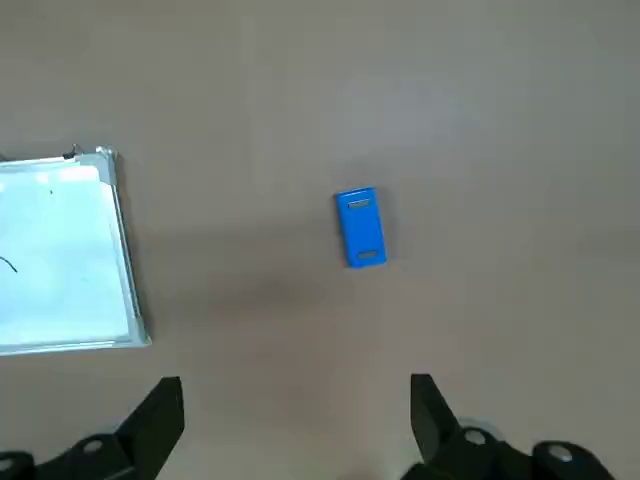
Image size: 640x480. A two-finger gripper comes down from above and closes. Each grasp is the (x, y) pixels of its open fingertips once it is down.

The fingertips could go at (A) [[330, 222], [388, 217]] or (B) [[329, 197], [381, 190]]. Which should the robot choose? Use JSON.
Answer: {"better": "A", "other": "off_balance"}

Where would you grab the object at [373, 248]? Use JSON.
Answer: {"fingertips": [[336, 231], [386, 221]]}

